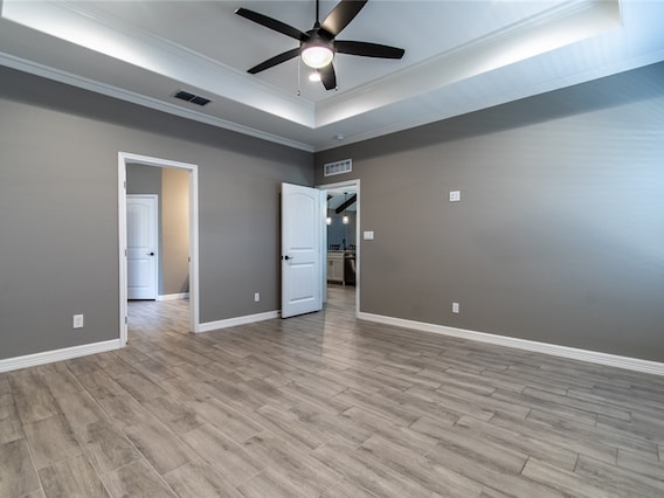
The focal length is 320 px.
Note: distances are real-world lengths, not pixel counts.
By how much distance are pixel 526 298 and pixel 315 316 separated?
299cm

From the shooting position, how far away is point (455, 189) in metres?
4.27

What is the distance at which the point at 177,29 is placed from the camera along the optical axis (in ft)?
9.75

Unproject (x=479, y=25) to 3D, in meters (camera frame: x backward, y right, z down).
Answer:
(-3.02, 1.34, -2.04)

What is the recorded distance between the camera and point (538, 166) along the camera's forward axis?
145 inches

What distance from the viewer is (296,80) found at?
3.93 m

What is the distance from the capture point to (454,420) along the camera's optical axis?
221cm

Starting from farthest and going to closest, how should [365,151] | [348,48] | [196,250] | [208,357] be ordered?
[365,151]
[196,250]
[208,357]
[348,48]

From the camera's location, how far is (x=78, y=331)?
3.26m

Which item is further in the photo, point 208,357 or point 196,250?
point 196,250

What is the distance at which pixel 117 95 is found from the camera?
3514 millimetres

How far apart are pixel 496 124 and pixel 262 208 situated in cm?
336

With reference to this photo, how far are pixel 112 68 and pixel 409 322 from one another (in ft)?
14.9

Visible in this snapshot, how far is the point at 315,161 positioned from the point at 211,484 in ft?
16.9

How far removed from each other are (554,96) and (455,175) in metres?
1.25

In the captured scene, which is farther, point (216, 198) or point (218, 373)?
point (216, 198)

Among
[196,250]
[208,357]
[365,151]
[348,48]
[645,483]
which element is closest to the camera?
[645,483]

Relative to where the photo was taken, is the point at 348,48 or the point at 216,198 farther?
the point at 216,198

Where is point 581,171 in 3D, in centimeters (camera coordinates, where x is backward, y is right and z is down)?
(-344, 255, -80)

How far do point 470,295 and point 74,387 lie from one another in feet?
13.7

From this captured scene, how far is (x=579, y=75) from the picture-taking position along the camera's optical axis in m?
3.37

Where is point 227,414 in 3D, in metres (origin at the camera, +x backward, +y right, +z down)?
(-2.22, -0.73, 1.15)

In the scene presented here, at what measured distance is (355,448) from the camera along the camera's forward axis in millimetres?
1887
